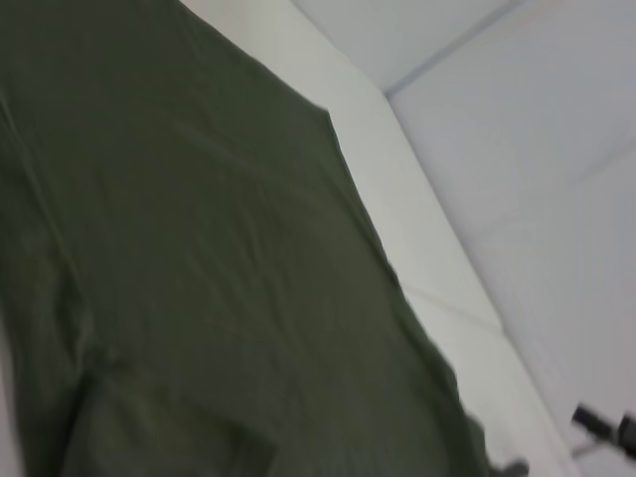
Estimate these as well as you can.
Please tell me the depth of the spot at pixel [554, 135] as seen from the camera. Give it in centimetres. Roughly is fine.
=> 104 cm
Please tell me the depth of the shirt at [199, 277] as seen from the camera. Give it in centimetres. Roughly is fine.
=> 39 cm
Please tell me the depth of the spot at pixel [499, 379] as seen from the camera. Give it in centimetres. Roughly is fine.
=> 83 cm
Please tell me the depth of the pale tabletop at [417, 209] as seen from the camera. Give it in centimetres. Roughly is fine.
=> 97 cm
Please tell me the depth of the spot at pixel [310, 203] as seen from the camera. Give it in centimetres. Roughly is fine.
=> 61 cm
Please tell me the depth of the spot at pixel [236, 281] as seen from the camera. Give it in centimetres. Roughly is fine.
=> 43 cm
